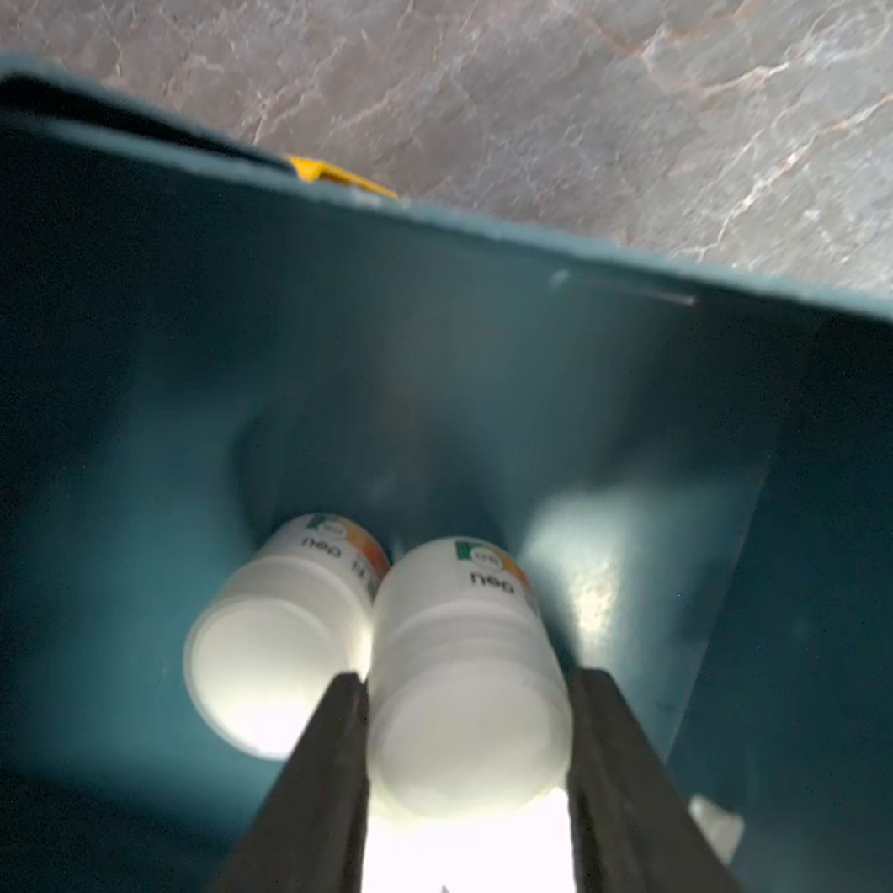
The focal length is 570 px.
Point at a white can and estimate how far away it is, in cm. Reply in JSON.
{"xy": [470, 736], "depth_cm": 7.8}
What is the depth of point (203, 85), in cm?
20.3
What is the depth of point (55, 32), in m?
0.209
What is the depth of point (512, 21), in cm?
18.0
